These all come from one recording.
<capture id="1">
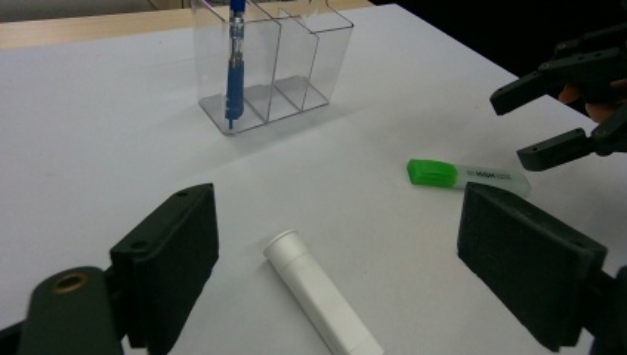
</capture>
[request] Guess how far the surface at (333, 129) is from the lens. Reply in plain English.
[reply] 32.0 cm or so.
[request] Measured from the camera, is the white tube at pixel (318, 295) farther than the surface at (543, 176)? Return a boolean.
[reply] False
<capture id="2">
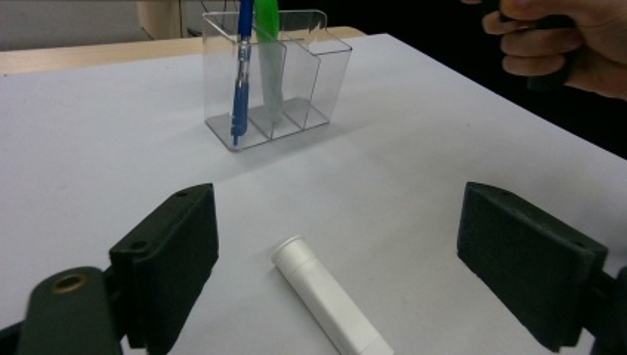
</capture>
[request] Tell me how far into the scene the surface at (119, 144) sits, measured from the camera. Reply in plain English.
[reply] The surface at (119, 144) sits about 27.0 cm away.
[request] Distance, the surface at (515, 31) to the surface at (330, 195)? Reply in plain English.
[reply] Straight line: 19.7 cm.
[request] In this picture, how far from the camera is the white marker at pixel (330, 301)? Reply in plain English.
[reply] About 18.5 cm from the camera.
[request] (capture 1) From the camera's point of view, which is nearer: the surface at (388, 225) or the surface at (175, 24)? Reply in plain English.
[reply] I'd say the surface at (388, 225).
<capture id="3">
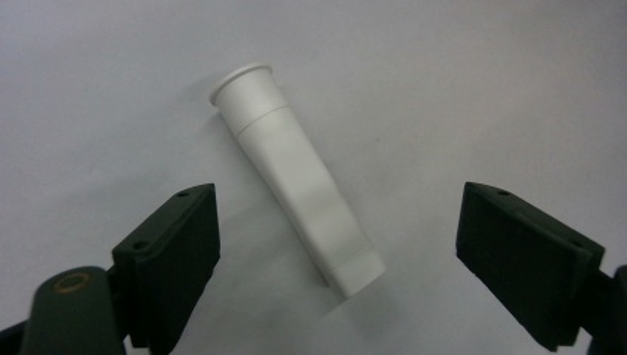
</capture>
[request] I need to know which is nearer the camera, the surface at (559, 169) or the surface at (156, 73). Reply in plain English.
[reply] The surface at (156, 73) is nearer the lens.
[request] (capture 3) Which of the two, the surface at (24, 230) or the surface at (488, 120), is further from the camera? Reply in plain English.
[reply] I think the surface at (488, 120).
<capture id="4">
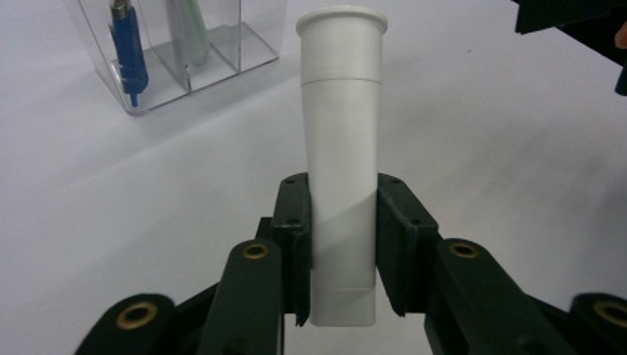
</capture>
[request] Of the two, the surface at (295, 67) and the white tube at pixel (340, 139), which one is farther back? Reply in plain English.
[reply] That would be the surface at (295, 67).
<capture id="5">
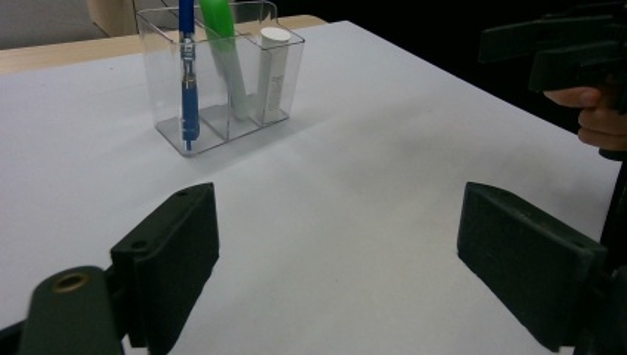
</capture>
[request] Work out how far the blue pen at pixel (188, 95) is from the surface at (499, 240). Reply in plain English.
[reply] Approximately 22.4 cm.
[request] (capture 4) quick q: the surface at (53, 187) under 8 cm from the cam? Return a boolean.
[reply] False
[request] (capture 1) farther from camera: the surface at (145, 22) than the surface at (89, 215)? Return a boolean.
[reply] True
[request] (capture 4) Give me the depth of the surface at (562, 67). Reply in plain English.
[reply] The depth is 34.9 cm.
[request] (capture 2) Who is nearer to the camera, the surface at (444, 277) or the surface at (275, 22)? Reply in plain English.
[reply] The surface at (444, 277) is closer to the camera.
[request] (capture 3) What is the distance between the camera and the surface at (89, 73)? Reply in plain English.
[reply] I'd estimate 12.4 cm.
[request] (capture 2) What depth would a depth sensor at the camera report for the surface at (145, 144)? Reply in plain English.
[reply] It's about 27.7 cm away.
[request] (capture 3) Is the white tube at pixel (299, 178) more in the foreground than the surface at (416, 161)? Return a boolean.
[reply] True
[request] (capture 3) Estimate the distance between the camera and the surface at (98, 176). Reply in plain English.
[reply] 11.8 cm from the camera.
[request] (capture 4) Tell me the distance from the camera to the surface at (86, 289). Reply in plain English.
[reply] 15.3 cm, roughly.
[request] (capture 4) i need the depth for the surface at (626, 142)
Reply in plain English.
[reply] Roughly 29.8 cm.
